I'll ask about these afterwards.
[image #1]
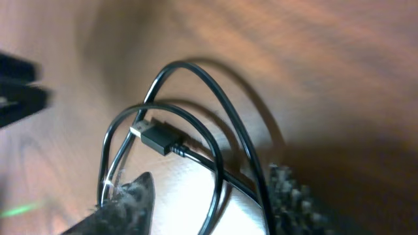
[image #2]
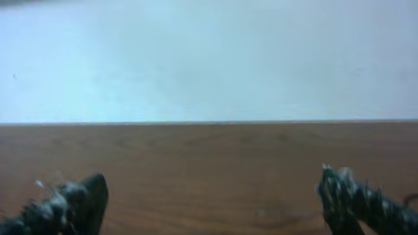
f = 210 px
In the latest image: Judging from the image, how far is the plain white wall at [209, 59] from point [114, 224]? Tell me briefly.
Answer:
About 41.0 cm, straight-line.
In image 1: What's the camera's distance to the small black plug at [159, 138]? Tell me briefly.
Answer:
Roughly 12.6 cm from the viewpoint.
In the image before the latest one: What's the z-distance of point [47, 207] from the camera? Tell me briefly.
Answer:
21.9 cm, roughly.
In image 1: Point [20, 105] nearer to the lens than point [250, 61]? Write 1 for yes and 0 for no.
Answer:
0
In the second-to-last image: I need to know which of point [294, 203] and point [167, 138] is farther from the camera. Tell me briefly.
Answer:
Point [167, 138] sits farther back.
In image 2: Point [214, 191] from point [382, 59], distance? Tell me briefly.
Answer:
Roughly 50.1 cm in a straight line.
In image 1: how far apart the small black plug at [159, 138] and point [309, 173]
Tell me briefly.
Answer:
About 8.1 cm apart.
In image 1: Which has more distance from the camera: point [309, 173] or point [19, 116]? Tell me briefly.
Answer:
It would be point [19, 116].
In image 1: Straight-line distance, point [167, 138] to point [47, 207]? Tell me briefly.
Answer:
Around 18.9 cm, point to point.
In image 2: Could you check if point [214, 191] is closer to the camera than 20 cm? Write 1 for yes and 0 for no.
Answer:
0
